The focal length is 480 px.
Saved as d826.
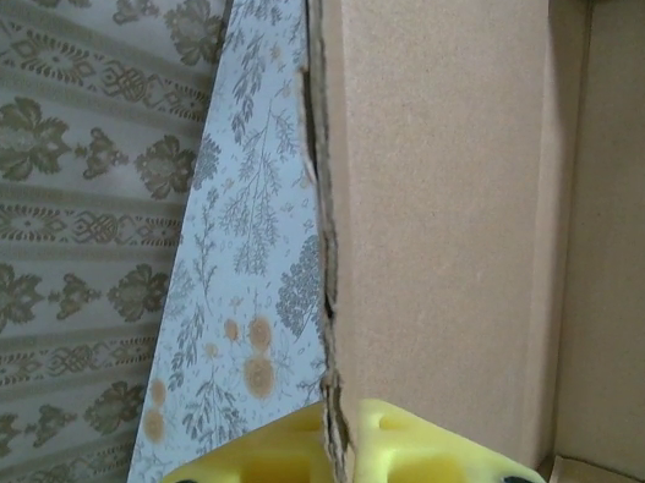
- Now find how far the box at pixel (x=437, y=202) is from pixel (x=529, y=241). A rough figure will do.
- 8 cm
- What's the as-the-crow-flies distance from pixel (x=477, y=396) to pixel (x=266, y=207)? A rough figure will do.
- 30 cm
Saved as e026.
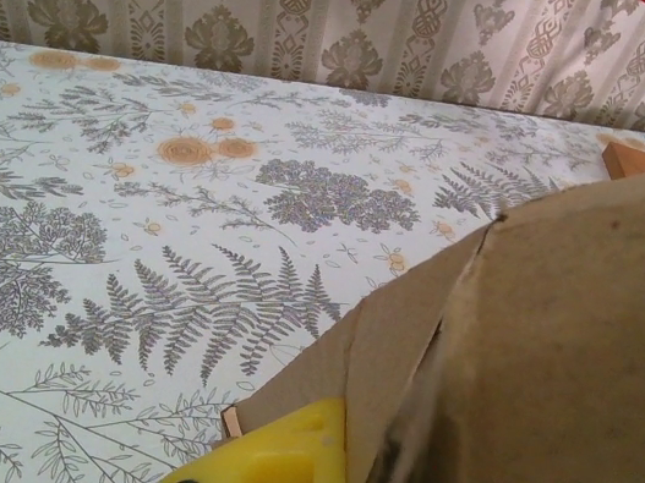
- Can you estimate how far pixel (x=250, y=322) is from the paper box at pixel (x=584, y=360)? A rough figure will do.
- 23 cm
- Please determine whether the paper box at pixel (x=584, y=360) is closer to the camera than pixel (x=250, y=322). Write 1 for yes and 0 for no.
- 1
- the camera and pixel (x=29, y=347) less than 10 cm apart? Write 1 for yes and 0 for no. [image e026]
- 0
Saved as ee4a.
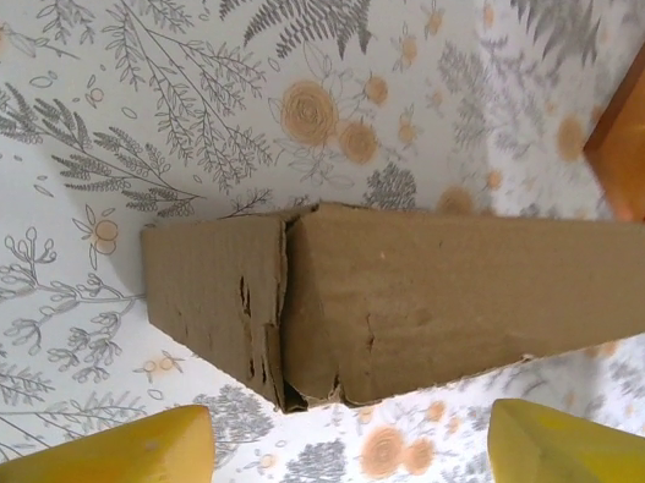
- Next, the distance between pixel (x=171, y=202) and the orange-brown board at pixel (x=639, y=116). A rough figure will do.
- 49 cm
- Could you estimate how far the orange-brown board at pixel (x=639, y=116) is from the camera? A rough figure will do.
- 49 cm
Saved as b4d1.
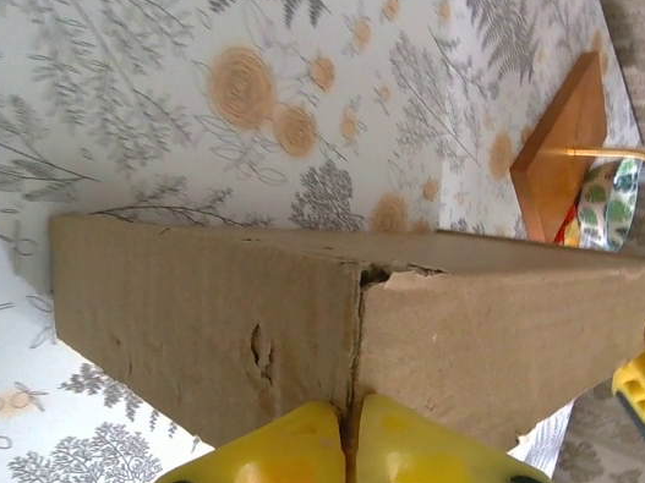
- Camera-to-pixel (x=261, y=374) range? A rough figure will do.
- 11 cm
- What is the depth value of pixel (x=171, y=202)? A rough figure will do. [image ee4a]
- 26 cm
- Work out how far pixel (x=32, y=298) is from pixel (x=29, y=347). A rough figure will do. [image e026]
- 3 cm
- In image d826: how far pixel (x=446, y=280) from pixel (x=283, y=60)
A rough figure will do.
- 34 cm
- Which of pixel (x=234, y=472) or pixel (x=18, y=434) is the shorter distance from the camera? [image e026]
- pixel (x=234, y=472)
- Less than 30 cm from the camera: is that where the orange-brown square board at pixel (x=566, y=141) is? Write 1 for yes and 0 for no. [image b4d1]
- 0
